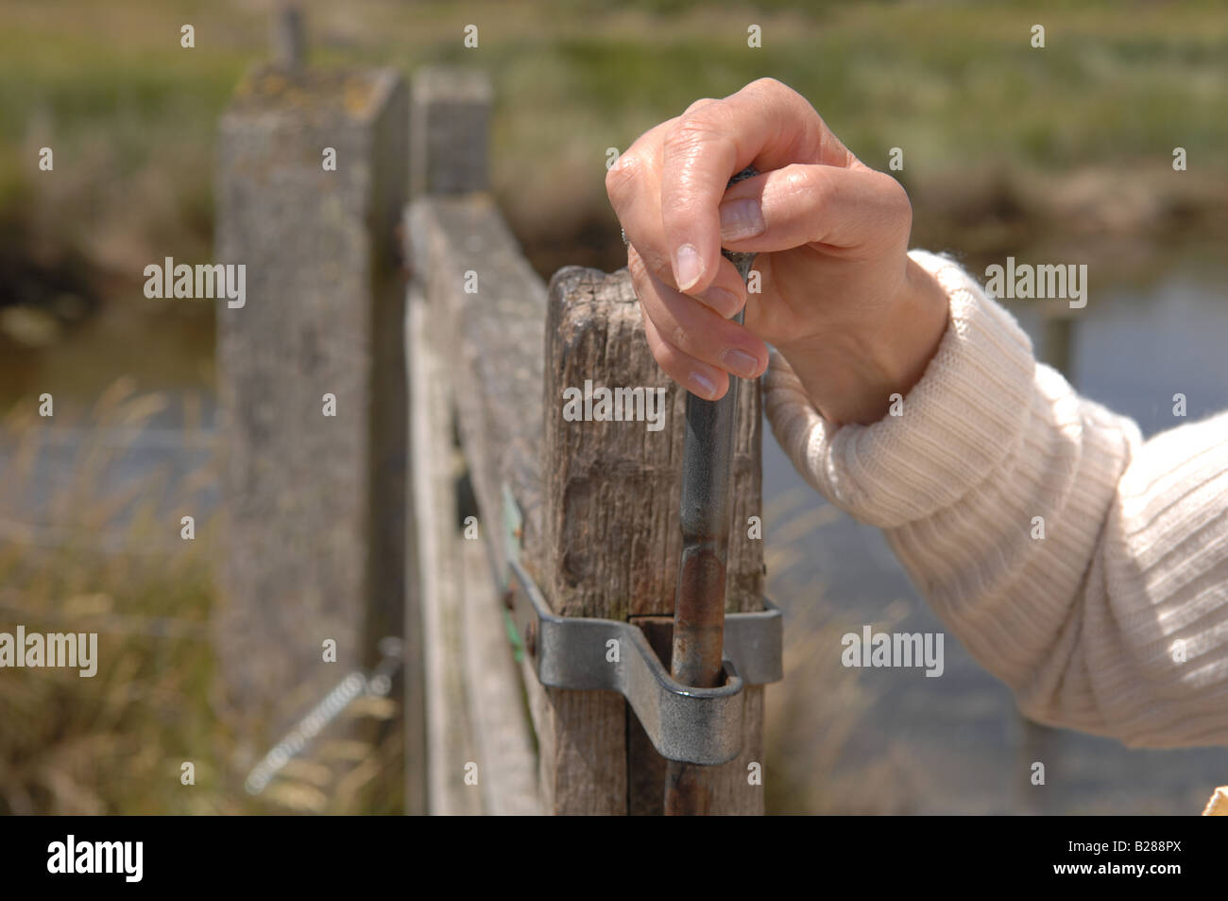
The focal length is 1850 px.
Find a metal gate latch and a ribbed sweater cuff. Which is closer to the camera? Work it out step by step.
Metal gate latch: at (646, 674), depth ≈ 60.6 cm
Ribbed sweater cuff: at (929, 416), depth ≈ 69.5 cm
Comparison: 60.6 < 69.5
Closer: metal gate latch
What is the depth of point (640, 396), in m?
0.635
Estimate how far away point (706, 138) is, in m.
0.544
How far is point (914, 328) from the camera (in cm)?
69.4
